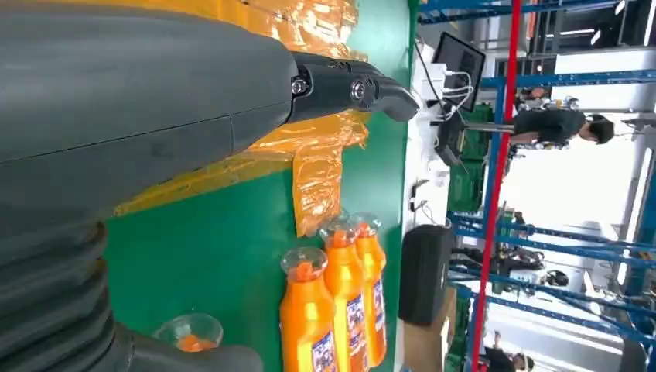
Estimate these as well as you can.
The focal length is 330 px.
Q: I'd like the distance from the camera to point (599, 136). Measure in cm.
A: It's 301.0cm away.
